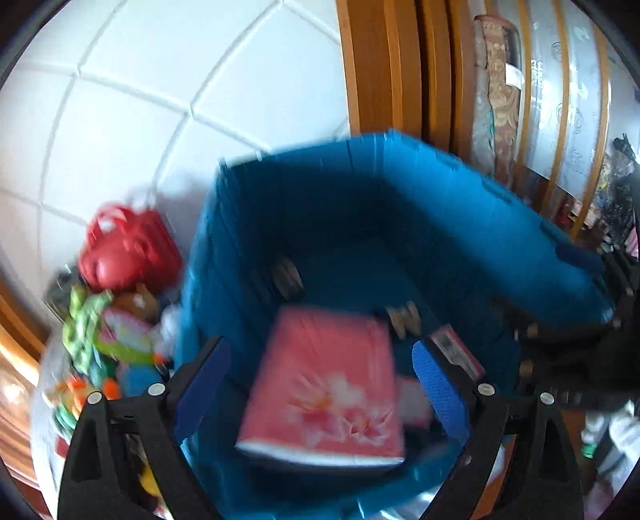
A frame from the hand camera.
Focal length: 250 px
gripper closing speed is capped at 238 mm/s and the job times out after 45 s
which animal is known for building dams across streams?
beavers are known for building dams.
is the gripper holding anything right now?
no, the jaws are open and don't seem to be holding anything.
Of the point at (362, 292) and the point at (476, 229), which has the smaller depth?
the point at (476, 229)
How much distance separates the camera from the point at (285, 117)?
0.596 m
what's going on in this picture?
a gripper with black jaws and blue pads is reaching over a blue bin with a pink flower-printed pack and a few small items inside, with a pile of colorful toys off to the left.
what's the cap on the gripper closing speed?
the closing speed is capped at 238 mm/s.
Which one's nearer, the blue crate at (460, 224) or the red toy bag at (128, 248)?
the blue crate
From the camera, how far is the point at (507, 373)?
0.280 m
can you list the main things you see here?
blue bin, pink floral pack, red toy bag, colorful small toys, black gripper jaws
